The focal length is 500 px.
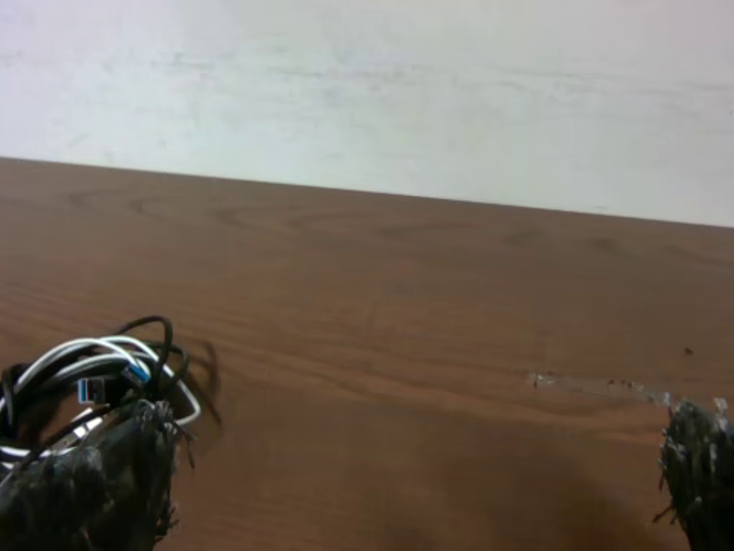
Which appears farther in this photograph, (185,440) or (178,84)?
(178,84)

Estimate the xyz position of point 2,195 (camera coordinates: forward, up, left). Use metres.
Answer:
(0.629, 0.097, 0.437)

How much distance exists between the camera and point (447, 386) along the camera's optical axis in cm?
33.2

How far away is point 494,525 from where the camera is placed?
9.76 inches

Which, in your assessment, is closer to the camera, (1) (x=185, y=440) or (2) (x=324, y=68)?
(1) (x=185, y=440)

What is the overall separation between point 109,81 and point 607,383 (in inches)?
25.94

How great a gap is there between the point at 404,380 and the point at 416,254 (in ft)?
0.571

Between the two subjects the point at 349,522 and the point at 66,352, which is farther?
the point at 66,352

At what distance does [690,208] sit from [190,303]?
52.3 centimetres

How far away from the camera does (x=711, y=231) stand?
51.2cm

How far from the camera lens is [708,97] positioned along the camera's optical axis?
467mm

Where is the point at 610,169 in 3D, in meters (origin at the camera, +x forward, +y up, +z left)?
(0.524, 0.117, -0.269)

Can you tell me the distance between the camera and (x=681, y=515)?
8.6 centimetres

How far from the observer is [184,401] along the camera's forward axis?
1.052 feet

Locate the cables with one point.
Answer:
[83,387]

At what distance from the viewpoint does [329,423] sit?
1.017 ft

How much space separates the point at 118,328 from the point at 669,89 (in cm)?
55.1

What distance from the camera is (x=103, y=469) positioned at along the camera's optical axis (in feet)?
0.258
